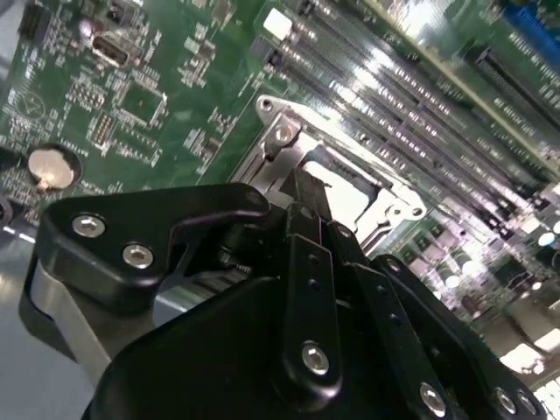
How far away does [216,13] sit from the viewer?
137mm

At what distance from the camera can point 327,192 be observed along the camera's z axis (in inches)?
6.62

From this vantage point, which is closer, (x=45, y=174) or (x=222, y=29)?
(x=222, y=29)

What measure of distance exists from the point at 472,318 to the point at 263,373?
0.677 feet

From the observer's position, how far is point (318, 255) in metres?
0.096

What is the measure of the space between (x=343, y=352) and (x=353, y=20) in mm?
123

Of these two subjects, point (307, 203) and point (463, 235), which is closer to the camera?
point (307, 203)

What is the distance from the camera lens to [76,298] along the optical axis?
0.067 metres

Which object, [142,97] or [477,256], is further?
[477,256]

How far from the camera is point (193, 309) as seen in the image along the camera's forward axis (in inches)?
2.84

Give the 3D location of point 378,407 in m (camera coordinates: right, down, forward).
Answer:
(0.019, 0.038, 0.066)

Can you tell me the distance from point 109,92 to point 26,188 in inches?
2.72

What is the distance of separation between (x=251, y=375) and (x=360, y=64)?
0.129m

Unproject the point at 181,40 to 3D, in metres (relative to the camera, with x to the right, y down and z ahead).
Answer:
(-0.040, -0.069, 0.141)

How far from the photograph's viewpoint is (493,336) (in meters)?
0.208

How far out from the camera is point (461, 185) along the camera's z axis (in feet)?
0.574

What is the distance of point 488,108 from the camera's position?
0.157 meters

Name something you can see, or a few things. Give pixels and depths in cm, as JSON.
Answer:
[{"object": "round silver coin battery", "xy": [51, 165], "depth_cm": 15.8}, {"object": "cpu", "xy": [350, 197], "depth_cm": 16.9}]
